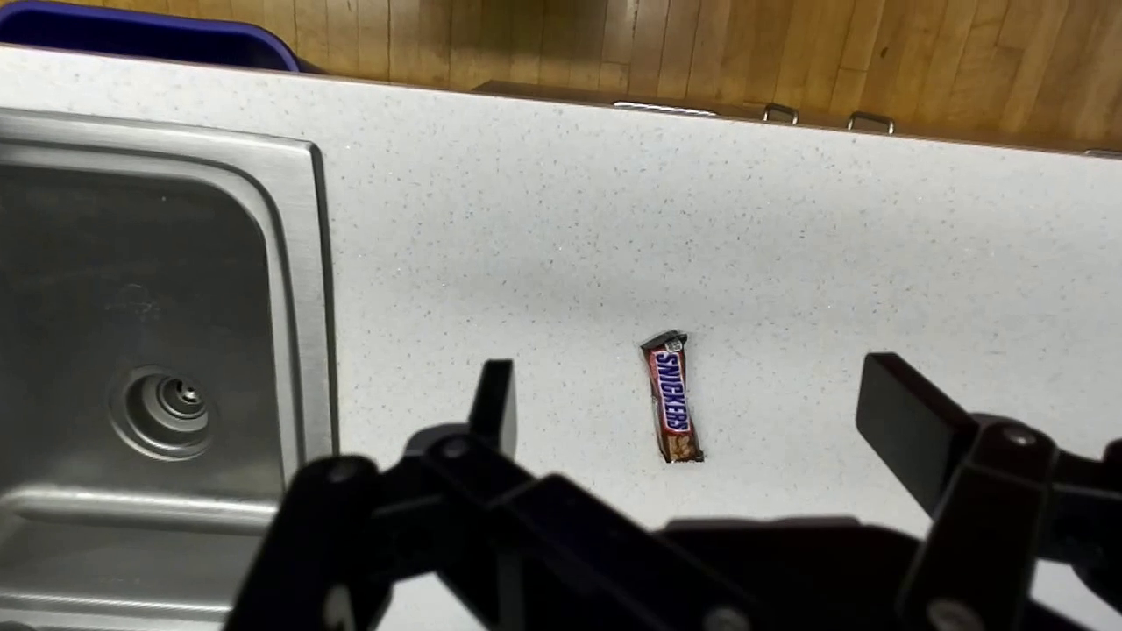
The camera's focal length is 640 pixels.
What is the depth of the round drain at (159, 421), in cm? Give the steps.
Physical size ~ 9.2 cm
Edge pixels: (146, 454), (178, 376)
Size in pixels = sqrt((178 - 146)**2 + (454 - 376)**2) = 84 px
Distance = focal length * physical size / size in pixels = 640 * 9.2 / 84 = 70.1 cm
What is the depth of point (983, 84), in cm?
127.0
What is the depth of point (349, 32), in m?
1.229
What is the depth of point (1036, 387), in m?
0.536
